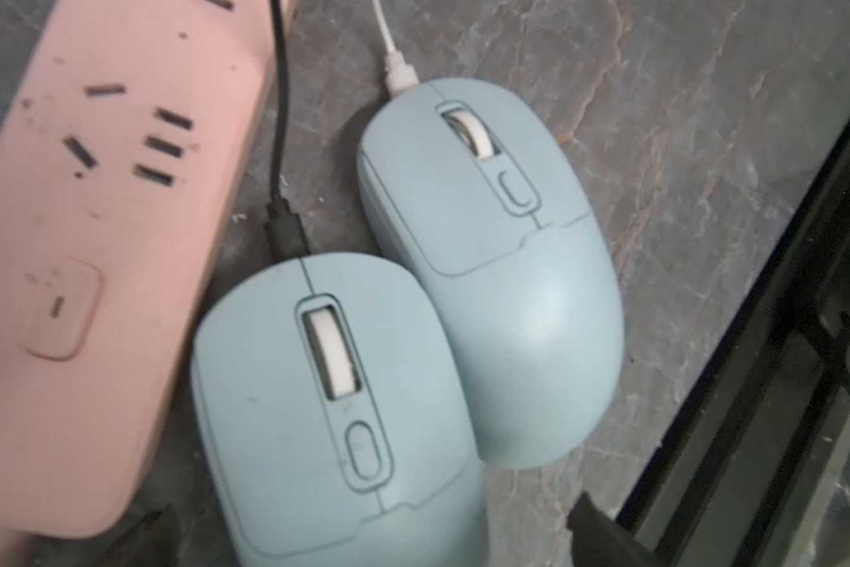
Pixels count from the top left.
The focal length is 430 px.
Swinging the camera to the left, is the pink power strip lost from view earlier or later than the middle of the current shot? later
If this photo were flipped left-to-right, on which side would the black plug appear, right or left? right
Suppose the picture is drawn on a screen starting at its bottom row. Which shows up first, the pink power strip or the black plug? the pink power strip
To push the pink power strip closer to the light blue wireless mouse at column 474, row 200, which way in the camera image should the gripper shove it, right or left? right
From which side of the photo should a sideways-moving cover start so that the light blue wireless mouse at column 474, row 200 stays visible longer than the black plug, left or right? left
If you slide a sheet of paper down over the printed photo from its top edge, which of the pink power strip or the light blue wireless mouse at column 474, row 200 gets hidden first? the light blue wireless mouse
